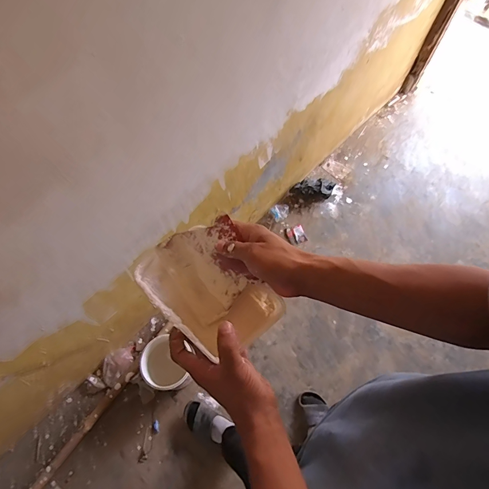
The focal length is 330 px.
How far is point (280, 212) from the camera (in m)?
1.557
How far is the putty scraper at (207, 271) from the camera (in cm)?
43.1
